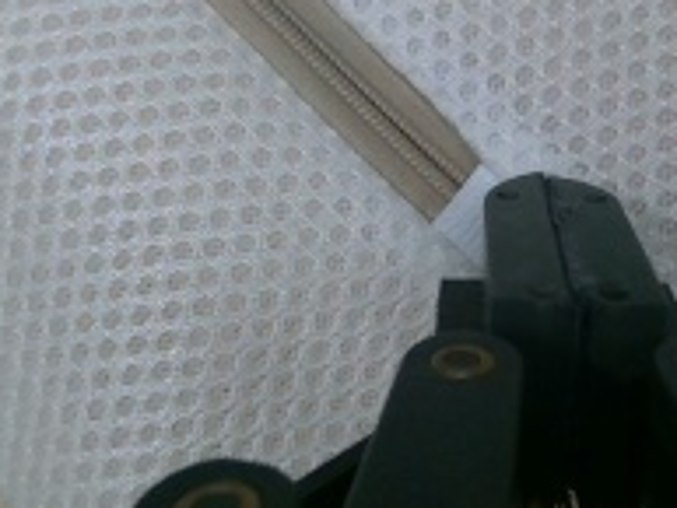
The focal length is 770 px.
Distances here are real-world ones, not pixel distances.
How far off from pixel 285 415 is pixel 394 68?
0.172 ft

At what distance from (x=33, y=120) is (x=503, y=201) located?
0.274 ft

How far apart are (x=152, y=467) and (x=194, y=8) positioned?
0.228 feet

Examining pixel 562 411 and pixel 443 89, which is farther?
pixel 443 89

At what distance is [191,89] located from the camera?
124 mm

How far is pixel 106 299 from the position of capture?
12.9cm

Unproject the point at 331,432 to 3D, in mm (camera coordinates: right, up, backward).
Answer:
(0, -23, -104)

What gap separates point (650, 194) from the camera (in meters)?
0.093

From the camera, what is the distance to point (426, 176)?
11.3cm

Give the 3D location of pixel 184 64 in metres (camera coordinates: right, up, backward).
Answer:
(-0.024, 0.030, -0.125)

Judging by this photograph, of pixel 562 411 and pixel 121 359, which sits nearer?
pixel 562 411

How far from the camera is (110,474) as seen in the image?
0.123 metres

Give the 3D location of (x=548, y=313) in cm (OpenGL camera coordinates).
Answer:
(1.9, -0.5, -6.8)

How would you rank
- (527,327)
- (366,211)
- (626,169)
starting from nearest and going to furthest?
(527,327), (626,169), (366,211)

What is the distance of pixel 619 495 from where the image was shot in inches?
2.82

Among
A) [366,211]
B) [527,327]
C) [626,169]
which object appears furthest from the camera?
[366,211]

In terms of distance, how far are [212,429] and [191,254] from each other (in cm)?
2.7

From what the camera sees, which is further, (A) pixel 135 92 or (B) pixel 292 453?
(A) pixel 135 92

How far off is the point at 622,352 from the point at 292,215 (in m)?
0.063

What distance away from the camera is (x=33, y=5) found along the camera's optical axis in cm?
13.3

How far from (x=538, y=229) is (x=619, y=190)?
0.020 meters

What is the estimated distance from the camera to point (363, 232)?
0.116m

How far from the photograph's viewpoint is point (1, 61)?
0.135 metres
